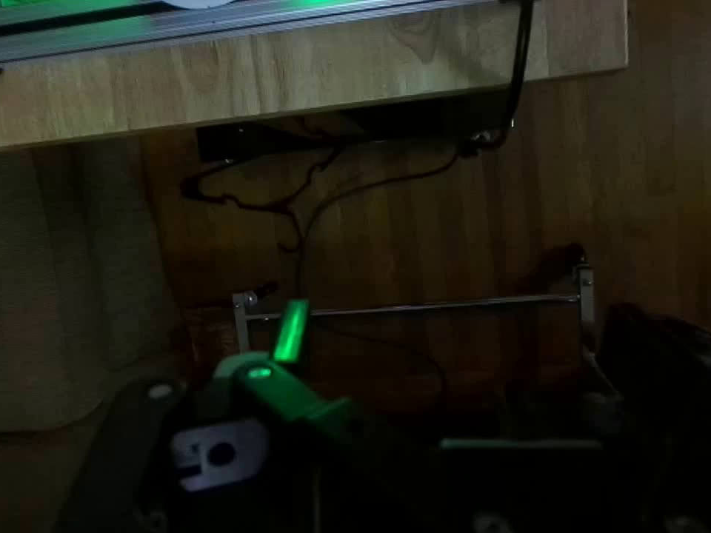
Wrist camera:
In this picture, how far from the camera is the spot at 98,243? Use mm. 993 millimeters
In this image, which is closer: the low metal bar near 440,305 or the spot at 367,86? the spot at 367,86
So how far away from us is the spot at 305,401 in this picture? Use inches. 4.1 inches
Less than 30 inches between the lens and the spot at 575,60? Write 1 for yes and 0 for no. 1
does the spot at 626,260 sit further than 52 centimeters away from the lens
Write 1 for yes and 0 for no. 1
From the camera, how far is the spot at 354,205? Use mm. 1186 millimeters
